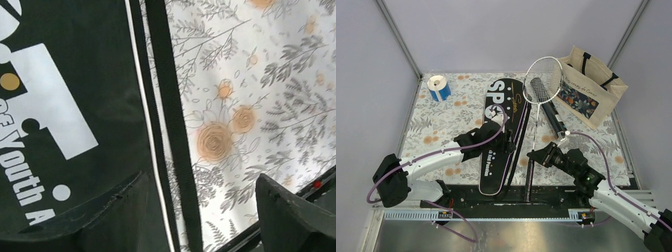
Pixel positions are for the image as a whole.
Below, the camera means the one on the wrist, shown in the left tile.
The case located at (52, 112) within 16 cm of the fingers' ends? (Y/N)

Y.

